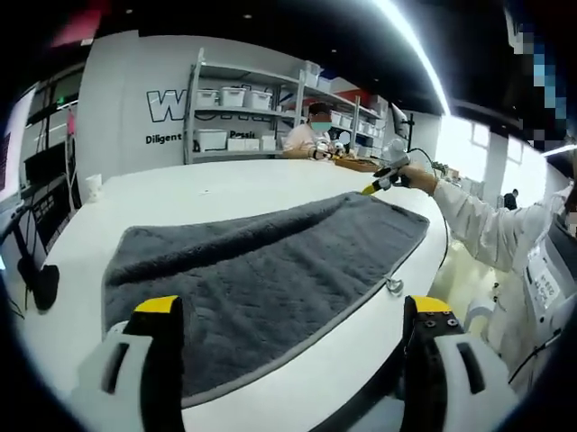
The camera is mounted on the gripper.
1. How far away from the viewer does the point at <210, 115> sit? [feet]
Somewhere near 7.6 ft.
2. Quick one: depth of the seated person at pixel <311, 135>? [feet]
About 5.4 ft from the camera.
3. Work out how far the seated person at pixel <311, 135> is from the towel at pixel <270, 270>. [feet]
Looks like 5.4 ft.
4. Work out how far the towel at pixel <270, 270> is from the camera's viewpoint. [feet]
It's roughly 0.8 ft from the lens.
5. What is the depth value of the white worktop at pixel <225, 184>? [feet]
I'd say 2.1 ft.
6. Is the point at <258, 317> less than 1.3 ft away from where the picture was taken?
yes
7. What is the direct line distance between the point at <258, 317> and the white worktop at pixel <225, 184>? [feet]
Close to 1.8 ft.
8. How do the point at <285, 190> and the point at <199, 86> compare, which is closer to the camera?
Looks like the point at <285, 190>.
